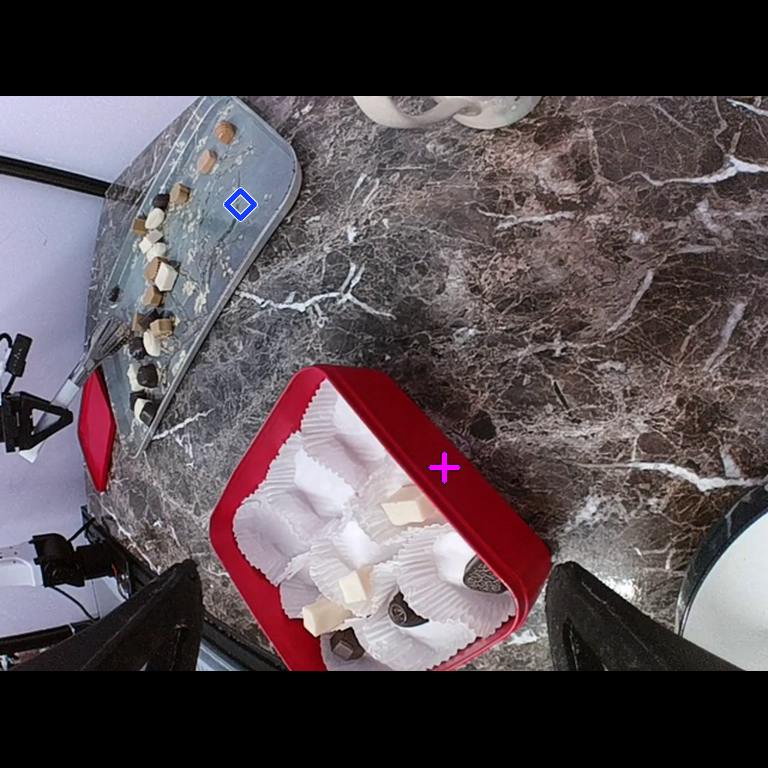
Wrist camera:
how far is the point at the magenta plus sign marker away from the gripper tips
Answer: 4.8 in.
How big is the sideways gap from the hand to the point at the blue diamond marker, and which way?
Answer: 5.3 in to the left.
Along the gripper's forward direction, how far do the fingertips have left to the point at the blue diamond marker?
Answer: 13.7 in.
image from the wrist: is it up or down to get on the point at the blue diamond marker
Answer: Up.
